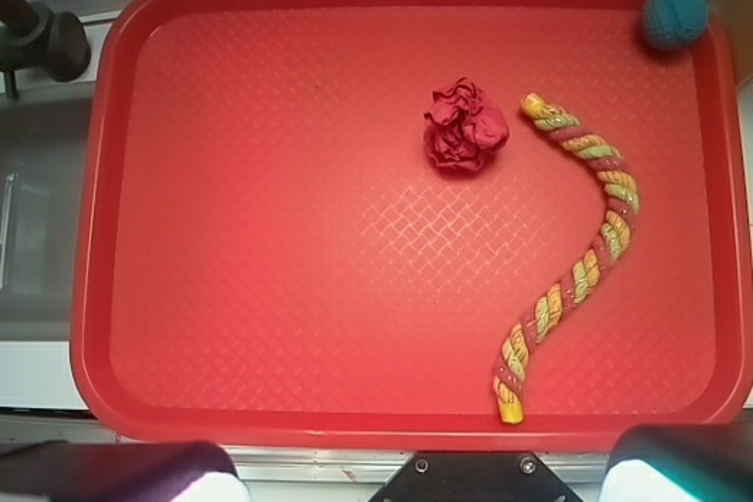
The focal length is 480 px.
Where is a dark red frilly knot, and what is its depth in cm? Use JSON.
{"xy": [465, 127], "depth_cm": 25.8}
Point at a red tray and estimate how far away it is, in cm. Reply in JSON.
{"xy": [258, 306], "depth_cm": 28.5}
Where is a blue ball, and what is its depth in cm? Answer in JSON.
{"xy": [675, 16], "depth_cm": 27.0}
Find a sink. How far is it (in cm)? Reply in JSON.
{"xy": [15, 235], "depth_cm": 29.4}
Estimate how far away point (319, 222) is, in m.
0.29
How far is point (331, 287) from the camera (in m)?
0.28
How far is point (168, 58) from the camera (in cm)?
30.1
